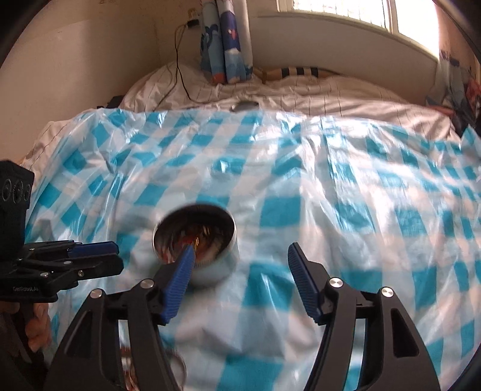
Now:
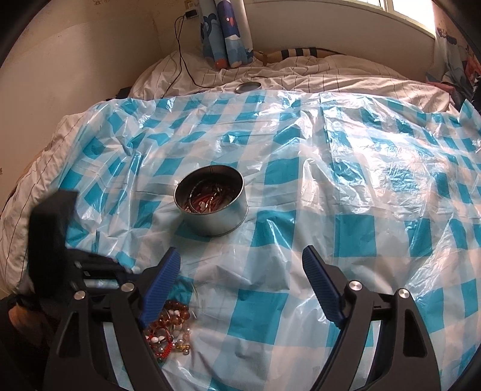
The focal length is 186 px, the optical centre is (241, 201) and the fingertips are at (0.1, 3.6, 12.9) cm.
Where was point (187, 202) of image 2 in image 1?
[168, 245]
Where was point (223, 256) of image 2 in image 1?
[209, 314]
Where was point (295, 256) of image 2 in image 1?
[292, 320]
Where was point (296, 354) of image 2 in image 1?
out of view
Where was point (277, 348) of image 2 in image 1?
out of view
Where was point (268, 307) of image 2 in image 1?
[260, 376]
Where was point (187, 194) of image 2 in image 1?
[169, 234]
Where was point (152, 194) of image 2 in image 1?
[131, 226]
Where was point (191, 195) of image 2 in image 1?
[172, 236]
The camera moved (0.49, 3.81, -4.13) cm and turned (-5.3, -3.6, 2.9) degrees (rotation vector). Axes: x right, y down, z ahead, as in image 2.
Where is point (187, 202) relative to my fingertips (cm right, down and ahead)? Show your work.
In image 1: (168, 245)
Lens distortion: too large to triangulate
Depth by eye ≈ 26.4 cm
Right of the camera ≈ -7.9 cm
Down from the camera ≈ 0.1 cm
Offset = (right, down, depth) - fingertips = (-7.9, 0.1, 26.4) - (0.1, 3.6, 12.9) = (-8.0, -3.5, 13.5) cm
Between the fingers? no
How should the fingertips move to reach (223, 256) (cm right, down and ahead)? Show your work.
In image 1: (209, 314)
Lens distortion: too large to triangulate
Depth by eye ≈ 22.0 cm
Right of the camera = (x - centre x) · depth / focal length = (223 - 241) · 22.0 / 186 = -2.1 cm
Down from the camera = (y - centre y) · depth / focal length = (256 - 201) · 22.0 / 186 = 6.5 cm
Offset = (right, down, depth) - fingertips = (-2.1, 6.5, 22.0) - (0.1, 3.6, 12.9) = (-2.2, 2.9, 9.1) cm
Between the fingers? no
